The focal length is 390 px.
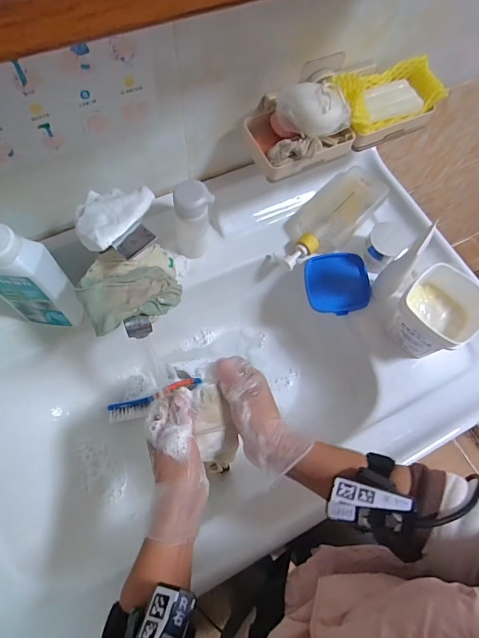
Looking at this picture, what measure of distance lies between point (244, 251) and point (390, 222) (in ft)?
0.790

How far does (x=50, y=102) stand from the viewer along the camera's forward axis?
38.9 cm

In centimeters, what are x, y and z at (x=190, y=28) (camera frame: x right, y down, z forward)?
(-4.9, -29.2, 39.5)

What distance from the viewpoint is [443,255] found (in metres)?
0.585

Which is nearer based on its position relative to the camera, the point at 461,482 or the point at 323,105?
the point at 461,482

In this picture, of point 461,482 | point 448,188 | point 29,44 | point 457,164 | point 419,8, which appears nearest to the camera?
point 29,44

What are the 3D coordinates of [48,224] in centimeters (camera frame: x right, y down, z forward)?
(-25.0, -12.3, 51.3)

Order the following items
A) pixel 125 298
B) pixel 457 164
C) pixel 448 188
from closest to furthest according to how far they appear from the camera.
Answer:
pixel 125 298 → pixel 457 164 → pixel 448 188

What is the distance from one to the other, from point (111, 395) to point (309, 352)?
1.087 feet

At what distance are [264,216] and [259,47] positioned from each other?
0.244 meters

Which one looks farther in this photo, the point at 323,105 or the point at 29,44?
the point at 323,105

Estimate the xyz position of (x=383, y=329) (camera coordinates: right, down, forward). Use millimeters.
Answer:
(213, 16, 581)

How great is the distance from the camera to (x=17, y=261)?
40.6cm

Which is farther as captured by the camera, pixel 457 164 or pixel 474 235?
pixel 474 235

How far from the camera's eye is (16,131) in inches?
15.62

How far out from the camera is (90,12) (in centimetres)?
22.1

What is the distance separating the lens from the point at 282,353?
2.218 feet

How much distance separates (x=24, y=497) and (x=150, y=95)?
516mm

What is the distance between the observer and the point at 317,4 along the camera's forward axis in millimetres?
439

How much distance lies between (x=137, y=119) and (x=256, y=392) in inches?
13.18

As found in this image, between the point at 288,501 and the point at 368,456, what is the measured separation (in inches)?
4.98

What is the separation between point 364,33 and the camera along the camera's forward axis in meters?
0.494

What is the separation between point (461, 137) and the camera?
854 millimetres
